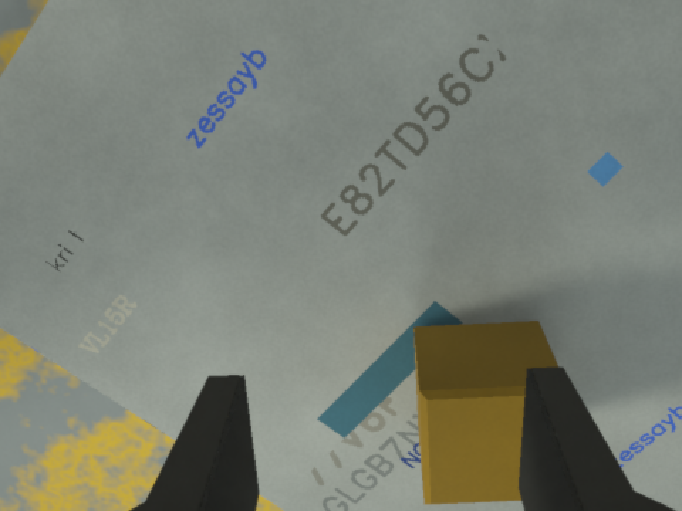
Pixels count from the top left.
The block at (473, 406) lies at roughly 14 cm from the camera.
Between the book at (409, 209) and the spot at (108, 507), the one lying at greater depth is the spot at (108, 507).
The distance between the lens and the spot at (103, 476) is 20 cm.
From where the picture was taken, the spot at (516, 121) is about 14 cm away.
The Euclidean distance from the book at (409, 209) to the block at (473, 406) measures 4 cm.
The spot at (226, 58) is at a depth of 14 cm.
